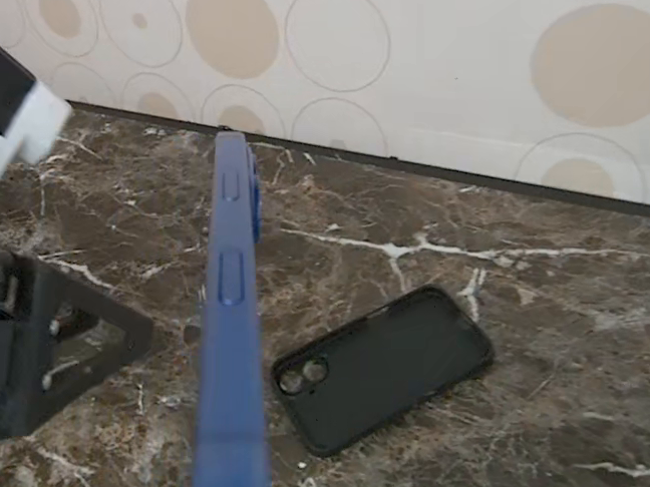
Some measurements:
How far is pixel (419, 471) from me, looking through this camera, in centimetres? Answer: The camera is 44.7 centimetres from pixel (419, 471).
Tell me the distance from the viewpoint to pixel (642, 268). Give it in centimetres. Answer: 54.3 centimetres from the camera.
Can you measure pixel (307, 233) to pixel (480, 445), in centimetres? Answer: Roughly 21.4 centimetres in a straight line.
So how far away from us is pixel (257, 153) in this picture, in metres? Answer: The depth is 0.670 metres.
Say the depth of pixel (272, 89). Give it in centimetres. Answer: Around 68.5 centimetres.
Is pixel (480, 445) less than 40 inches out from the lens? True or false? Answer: True.
